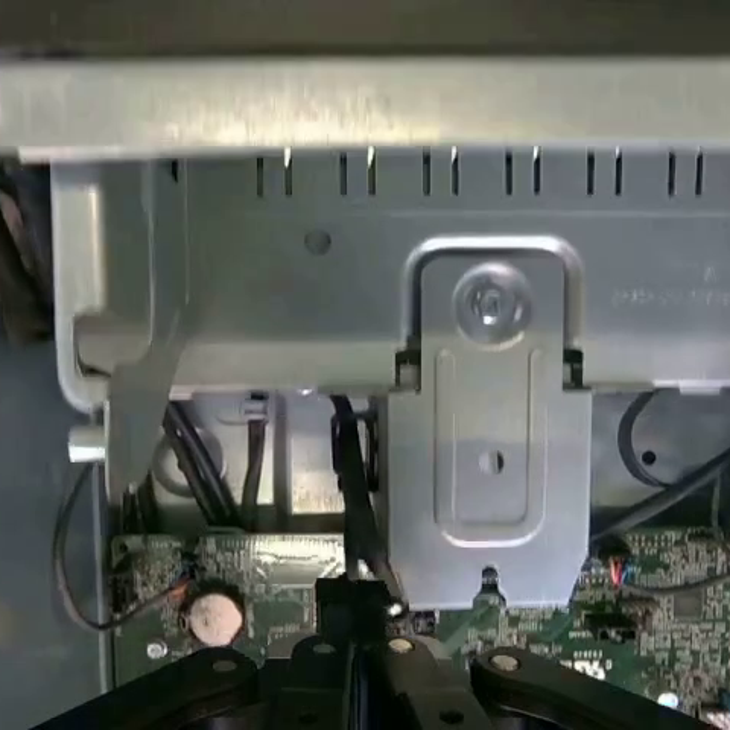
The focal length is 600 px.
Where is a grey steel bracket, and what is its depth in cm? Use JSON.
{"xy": [491, 425], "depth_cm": 14.3}
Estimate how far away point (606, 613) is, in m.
0.232
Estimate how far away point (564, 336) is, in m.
0.143
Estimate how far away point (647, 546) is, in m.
0.231
